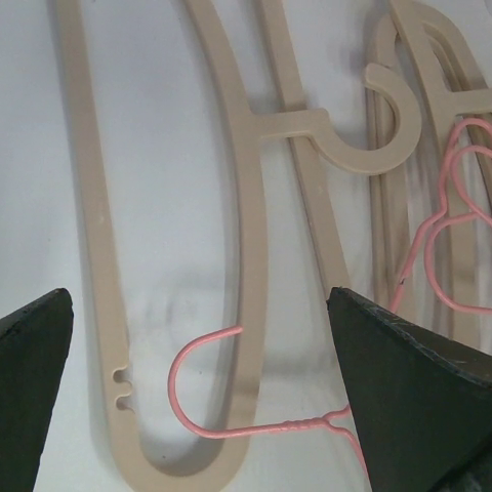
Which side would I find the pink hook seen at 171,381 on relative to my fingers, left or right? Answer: left
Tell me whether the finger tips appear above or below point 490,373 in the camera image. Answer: above
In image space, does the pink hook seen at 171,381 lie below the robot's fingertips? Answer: yes
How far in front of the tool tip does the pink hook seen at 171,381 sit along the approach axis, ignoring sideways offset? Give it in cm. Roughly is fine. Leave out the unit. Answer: 2
